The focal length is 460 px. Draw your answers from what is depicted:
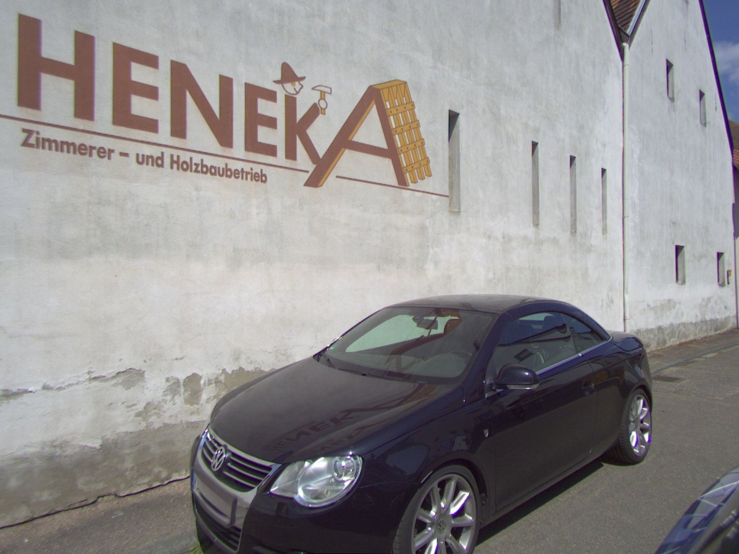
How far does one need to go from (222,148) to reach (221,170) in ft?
0.57

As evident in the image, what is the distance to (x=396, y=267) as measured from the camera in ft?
16.6

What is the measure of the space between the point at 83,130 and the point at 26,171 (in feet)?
1.49

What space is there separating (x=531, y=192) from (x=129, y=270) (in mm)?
5729

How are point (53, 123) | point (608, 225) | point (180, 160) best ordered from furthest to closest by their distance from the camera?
1. point (608, 225)
2. point (180, 160)
3. point (53, 123)

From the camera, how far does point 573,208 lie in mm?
8076

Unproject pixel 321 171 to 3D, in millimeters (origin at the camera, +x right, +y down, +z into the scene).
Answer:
(-467, -990, 4413)

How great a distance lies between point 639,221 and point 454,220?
5997mm

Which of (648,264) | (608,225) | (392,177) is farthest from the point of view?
(648,264)

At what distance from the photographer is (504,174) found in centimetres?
654

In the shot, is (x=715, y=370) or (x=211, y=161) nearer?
(x=211, y=161)

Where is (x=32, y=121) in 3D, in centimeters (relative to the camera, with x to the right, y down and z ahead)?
(-220, -98, 286)

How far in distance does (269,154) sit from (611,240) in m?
7.18

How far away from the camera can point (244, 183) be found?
12.8ft

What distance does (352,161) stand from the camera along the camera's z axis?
471cm

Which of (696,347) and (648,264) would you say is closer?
(648,264)

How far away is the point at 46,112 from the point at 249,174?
4.97ft

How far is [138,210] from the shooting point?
331 centimetres

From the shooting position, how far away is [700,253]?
498 inches

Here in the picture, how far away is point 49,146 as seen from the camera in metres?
2.92

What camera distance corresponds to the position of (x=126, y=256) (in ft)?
10.6

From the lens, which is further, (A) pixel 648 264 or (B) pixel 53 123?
(A) pixel 648 264

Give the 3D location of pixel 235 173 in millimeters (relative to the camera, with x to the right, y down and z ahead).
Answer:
(-1136, -845, 3822)
